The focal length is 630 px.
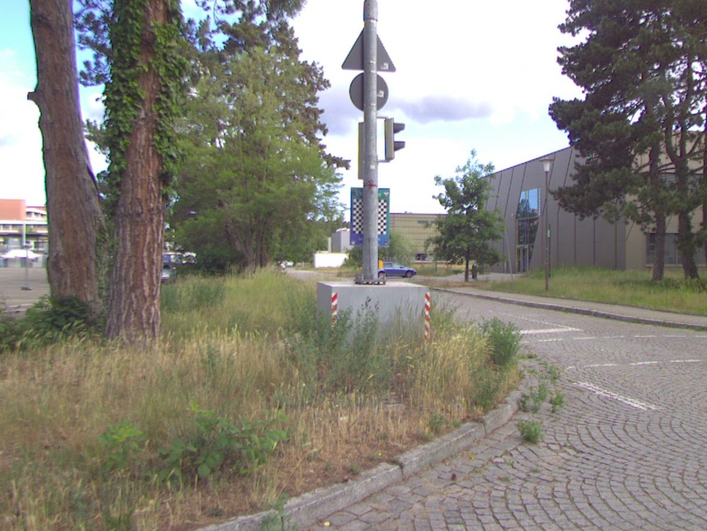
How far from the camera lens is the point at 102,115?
801cm

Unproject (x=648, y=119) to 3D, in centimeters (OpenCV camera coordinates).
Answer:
(1216, -576, 2533)

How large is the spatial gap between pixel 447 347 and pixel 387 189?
2608 mm

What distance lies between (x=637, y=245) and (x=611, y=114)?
1678cm

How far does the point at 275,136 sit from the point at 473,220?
1323cm

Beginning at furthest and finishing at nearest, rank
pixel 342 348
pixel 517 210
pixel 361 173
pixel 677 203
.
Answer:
pixel 517 210
pixel 677 203
pixel 361 173
pixel 342 348

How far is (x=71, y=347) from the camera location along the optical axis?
7.55 meters

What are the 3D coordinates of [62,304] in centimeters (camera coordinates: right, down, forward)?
(-395, 51, 885)

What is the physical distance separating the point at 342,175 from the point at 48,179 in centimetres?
2901

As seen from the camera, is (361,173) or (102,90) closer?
(102,90)

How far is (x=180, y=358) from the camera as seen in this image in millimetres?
7192

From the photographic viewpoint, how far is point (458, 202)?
1494 inches

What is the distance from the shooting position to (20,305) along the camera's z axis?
8.29m

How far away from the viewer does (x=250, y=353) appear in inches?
286

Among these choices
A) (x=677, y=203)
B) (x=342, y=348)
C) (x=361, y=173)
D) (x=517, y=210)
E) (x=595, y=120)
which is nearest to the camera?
(x=342, y=348)

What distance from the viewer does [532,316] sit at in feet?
52.8

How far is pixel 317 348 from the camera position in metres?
6.89

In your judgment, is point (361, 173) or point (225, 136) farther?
point (225, 136)

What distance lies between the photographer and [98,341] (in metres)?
8.24

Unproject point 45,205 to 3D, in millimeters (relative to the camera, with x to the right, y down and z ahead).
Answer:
(-4276, -812, 9038)

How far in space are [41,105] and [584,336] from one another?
9847 millimetres

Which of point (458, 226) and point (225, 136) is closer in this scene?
point (458, 226)

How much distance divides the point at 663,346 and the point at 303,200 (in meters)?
27.4
